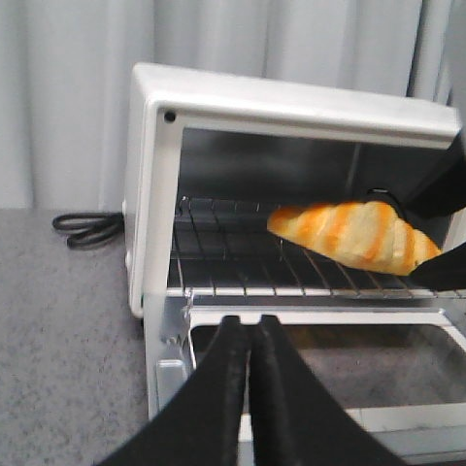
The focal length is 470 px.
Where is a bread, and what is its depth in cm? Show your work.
Pixel: (362, 235)
Edge pixels: (269, 217), (436, 246)
Span in pixels = sqrt((436 - 269)^2 + (246 - 217)^2) = 169 px
Actual span: about 14.7 cm
Distance from the camera = focal length * actual span / span in pixels = 470 * 14.7 / 169 = 40.9 cm
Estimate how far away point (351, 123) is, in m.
0.363
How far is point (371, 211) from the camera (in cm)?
40.9
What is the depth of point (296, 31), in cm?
57.2
